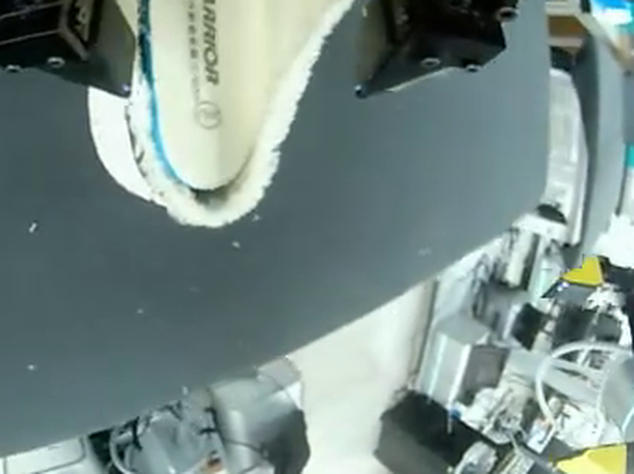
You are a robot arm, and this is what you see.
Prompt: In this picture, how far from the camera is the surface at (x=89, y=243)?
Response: The depth of the surface at (x=89, y=243) is 6.5 inches.

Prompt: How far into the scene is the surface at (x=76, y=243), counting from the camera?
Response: The surface at (x=76, y=243) lies at roughly 6.3 inches from the camera.

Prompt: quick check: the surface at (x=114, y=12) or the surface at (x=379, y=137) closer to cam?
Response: When the surface at (x=114, y=12) and the surface at (x=379, y=137) are compared by distance to the camera, the closer is the surface at (x=114, y=12).

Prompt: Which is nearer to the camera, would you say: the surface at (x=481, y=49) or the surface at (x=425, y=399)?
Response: Between the surface at (x=481, y=49) and the surface at (x=425, y=399), the lens is nearest to the surface at (x=481, y=49).

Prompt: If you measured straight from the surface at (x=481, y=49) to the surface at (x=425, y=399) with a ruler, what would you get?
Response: The surface at (x=425, y=399) lies at a distance from the surface at (x=481, y=49) of about 89.5 inches.

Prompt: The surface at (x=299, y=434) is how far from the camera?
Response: The distance between the lens and the surface at (x=299, y=434) is 35.1 inches.

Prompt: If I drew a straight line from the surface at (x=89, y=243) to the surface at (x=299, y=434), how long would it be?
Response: The actual distance between the surface at (x=89, y=243) and the surface at (x=299, y=434) is close to 34.6 inches.

